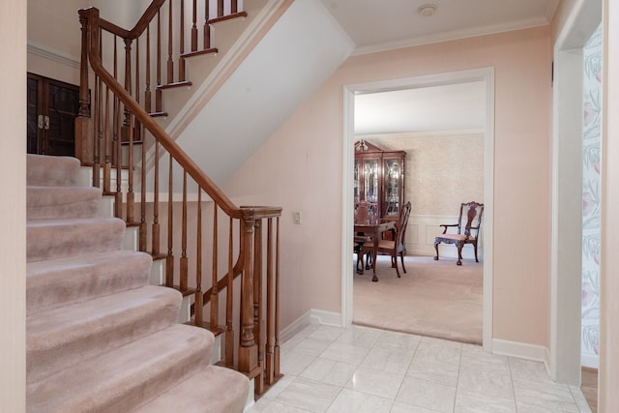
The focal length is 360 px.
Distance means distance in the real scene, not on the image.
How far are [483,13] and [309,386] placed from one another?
2.77 meters

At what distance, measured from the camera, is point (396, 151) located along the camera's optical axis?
7.54 m

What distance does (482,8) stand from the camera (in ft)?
8.12

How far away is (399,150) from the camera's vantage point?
776cm

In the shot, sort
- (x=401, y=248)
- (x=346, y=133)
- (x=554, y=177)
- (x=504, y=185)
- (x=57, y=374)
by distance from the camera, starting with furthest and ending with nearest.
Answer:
(x=401, y=248)
(x=346, y=133)
(x=504, y=185)
(x=554, y=177)
(x=57, y=374)

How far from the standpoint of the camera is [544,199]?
2.55 metres

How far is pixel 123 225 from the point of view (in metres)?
2.26

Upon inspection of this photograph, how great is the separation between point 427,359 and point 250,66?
2421mm

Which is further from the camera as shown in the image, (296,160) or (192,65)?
(296,160)

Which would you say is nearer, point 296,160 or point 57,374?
point 57,374

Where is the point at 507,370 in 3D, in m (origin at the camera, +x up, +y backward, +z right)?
(-1.11, -2.42, 1.33)

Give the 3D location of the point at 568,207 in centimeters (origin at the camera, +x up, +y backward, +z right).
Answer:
(-1, -216, 156)

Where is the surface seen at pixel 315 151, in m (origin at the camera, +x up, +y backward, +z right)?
(0.52, -3.38, 0.06)

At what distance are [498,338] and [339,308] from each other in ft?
4.17

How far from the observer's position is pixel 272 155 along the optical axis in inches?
140

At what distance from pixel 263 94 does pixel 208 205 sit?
4.66 feet

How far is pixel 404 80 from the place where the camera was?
3021 mm

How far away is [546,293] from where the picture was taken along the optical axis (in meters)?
2.54

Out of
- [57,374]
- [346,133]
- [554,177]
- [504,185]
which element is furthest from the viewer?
[346,133]

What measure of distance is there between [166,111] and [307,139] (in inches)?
50.8

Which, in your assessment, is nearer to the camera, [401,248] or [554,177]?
[554,177]

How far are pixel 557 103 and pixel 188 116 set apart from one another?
8.00 feet

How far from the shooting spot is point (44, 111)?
329 cm
